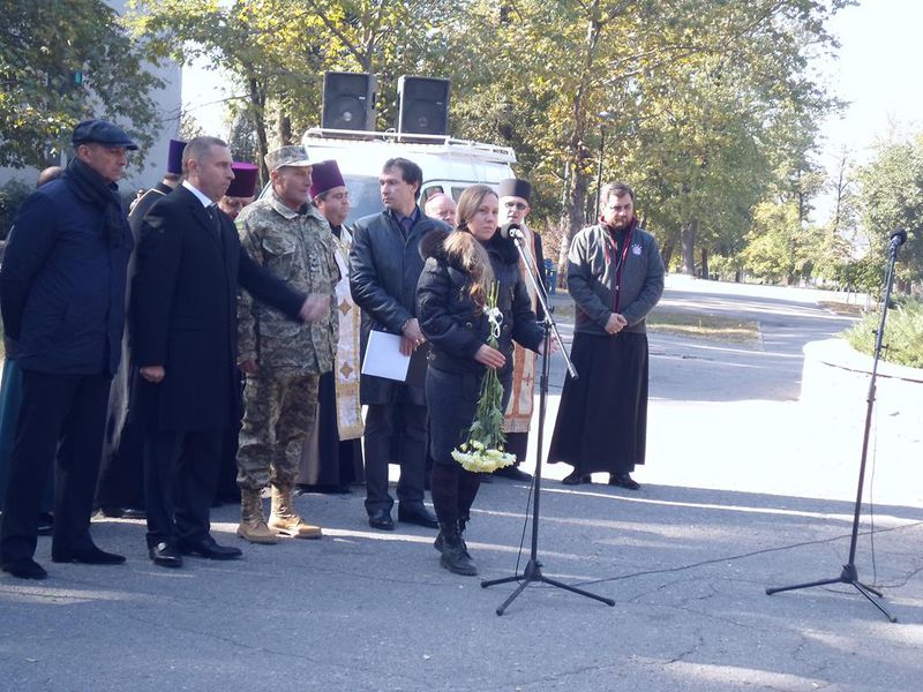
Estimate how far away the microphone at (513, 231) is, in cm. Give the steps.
Edge pixels: (499, 228), (524, 228)
True size parallel to the image plane ~ 12.5 cm
Size in the image = 524 - 499 = 25 px
Focal length ~ 1250 px
Distance from the camera = focal length * true size / size in the image = 1250 * 12.5 / 25 = 625.0 cm
